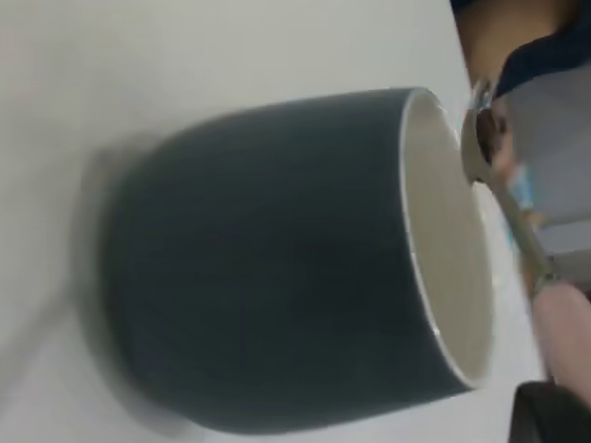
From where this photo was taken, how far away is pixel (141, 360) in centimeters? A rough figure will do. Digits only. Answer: 21
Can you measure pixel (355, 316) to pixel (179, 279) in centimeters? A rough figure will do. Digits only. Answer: 5
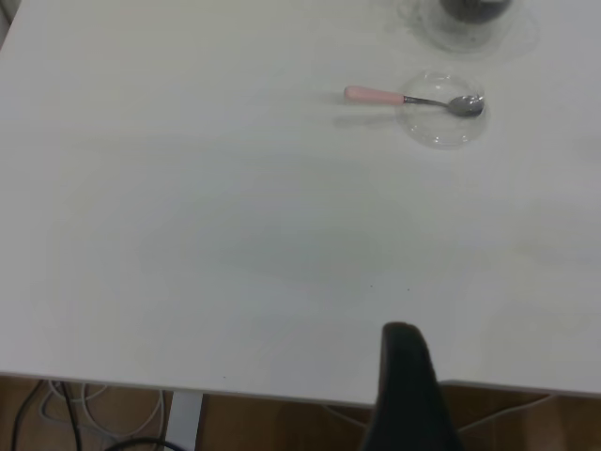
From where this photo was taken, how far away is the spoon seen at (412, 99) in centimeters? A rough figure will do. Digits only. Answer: 57
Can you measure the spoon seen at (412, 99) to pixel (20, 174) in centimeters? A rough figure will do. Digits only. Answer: 38
